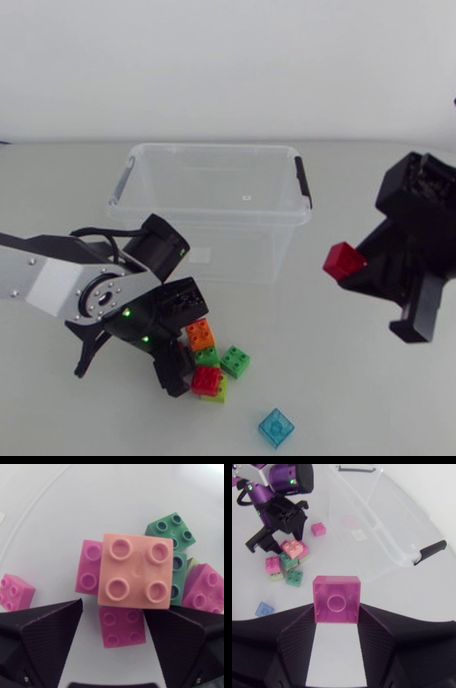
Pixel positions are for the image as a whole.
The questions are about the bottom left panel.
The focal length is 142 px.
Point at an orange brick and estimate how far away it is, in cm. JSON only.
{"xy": [136, 571], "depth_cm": 5.8}
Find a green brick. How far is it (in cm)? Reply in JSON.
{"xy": [172, 529], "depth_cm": 10.4}
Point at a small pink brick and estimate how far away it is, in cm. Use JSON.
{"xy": [14, 591], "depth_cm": 10.4}
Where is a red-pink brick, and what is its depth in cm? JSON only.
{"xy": [121, 627], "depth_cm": 9.2}
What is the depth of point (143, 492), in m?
0.134
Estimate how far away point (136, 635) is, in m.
0.091
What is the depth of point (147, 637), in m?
0.108
